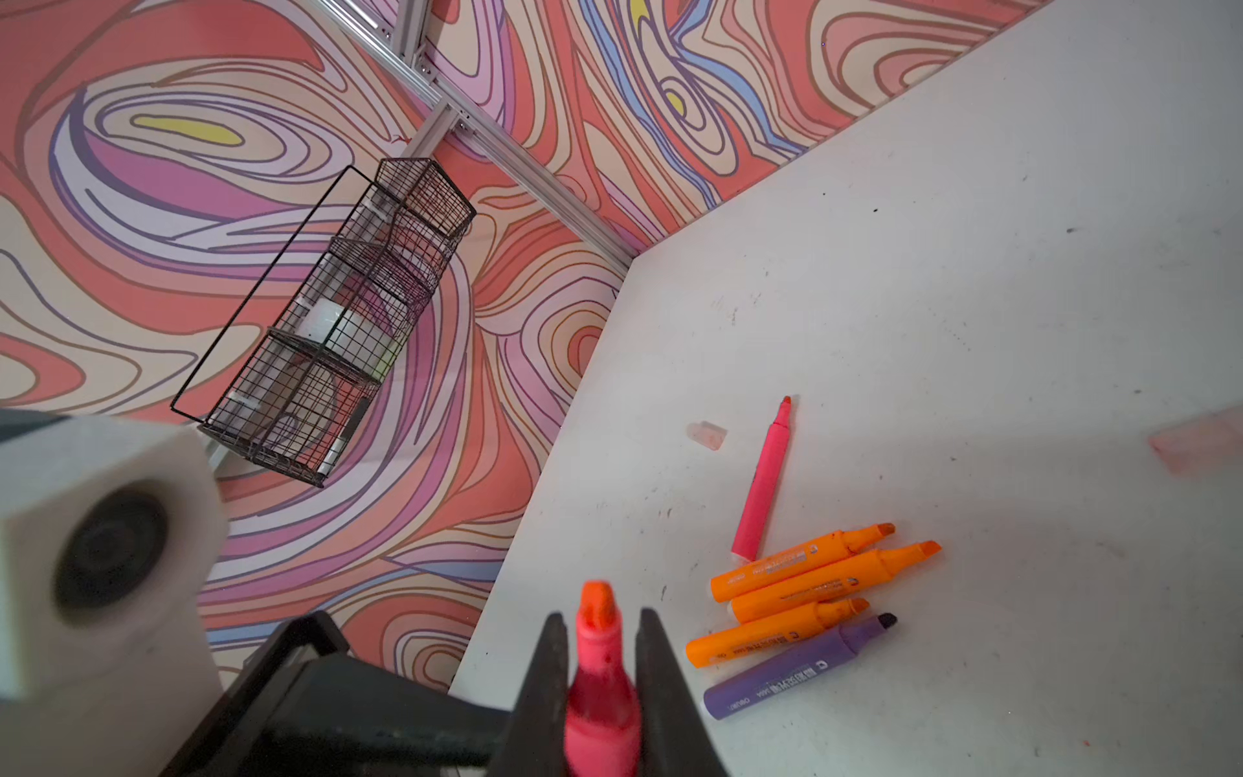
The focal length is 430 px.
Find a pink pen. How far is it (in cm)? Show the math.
Location: (757, 508)
Endpoints: (742, 563), (789, 397)
Size in pixels = √((789 - 742)² + (563 - 397)²) = 173 px
Physical size ≈ 12.1 cm
Depth = focal length × physical size / size in pixels = 430 × 12.1 / 173 = 30.1 cm
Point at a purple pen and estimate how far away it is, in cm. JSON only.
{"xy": [826, 651], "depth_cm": 22.4}
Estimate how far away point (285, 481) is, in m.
0.55
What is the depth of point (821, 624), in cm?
23.4
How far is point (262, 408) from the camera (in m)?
0.53
